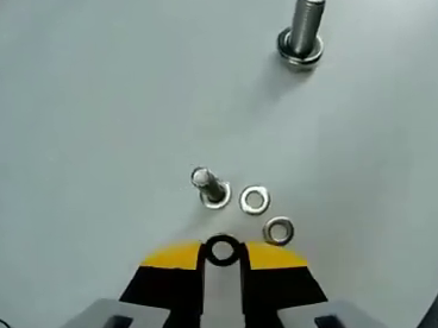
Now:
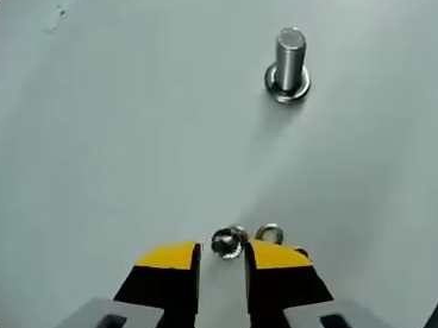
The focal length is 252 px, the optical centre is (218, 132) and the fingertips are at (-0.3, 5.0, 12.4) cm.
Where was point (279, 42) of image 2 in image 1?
out of view
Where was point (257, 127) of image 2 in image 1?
[262, 87]
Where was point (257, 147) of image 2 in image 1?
[257, 109]
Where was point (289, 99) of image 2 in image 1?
[301, 61]
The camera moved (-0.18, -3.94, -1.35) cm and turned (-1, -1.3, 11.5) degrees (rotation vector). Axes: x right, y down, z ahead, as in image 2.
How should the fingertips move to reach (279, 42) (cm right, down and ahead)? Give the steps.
In image 1: out of view, so can't triangulate
Depth by eye ~ 14.1 cm
Right of the camera ~ 3.6 cm
Down from the camera ~ -5.4 cm
Offset = (right, down, depth) - fingertips = (3.6, -5.4, 14.1) - (-0.3, 5.0, 12.4) = (3.9, -10.4, 1.7) cm
Between the fingers? no
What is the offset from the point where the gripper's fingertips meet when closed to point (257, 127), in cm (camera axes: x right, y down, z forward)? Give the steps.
In image 1: (262, 87)
Lens distortion: small
Corrected for the turn = (262, 87) rotated by (1, 1.3, -11.5) degrees = (258, 74)
Disparity in y = 74 - 127 = -53 px
Pixels from centre = 74 - 132 = -58 px
Depth = (focal length * move down - pixels from centre * move ahead) / disparity = (252 * (-3.94) - (-58) * (-1.35)) / (-53) = (-992.88 - 78.3) / (-53) = -1071.18 / (-53) = 20.2 cm
Right of the camera = (x - centre x) * depth / focal length = (257 - 218) * 20.2 / 252 = 3.1 cm
Down from the camera = (y - centre y) * depth / focal length = (127 - 132) * 20.2 / 252 = -0.4 cm
Offset = (right, down, depth) - fingertips = (3.1, -0.4, 20.2) - (-0.3, 5.0, 12.4) = (3.4, -5.4, 7.8) cm
Between the fingers? no
